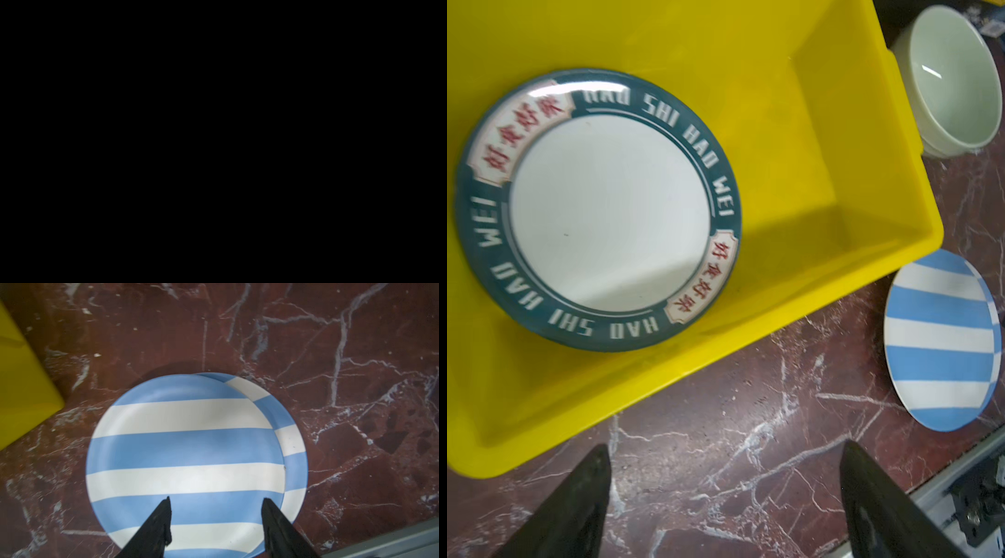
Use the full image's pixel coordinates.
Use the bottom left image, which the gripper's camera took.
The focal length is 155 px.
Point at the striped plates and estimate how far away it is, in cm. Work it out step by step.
Position in the image: (185, 450)
Edges: (86, 465), (307, 465)
Size in pixels = 307 - 86 = 221 px
Actual size ~ 22.5 cm
Depth = focal length * actual size / size in pixels = 155 * 22.5 / 221 = 15.8 cm
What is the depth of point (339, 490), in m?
0.172
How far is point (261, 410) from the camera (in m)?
0.151
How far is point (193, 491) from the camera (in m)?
0.169
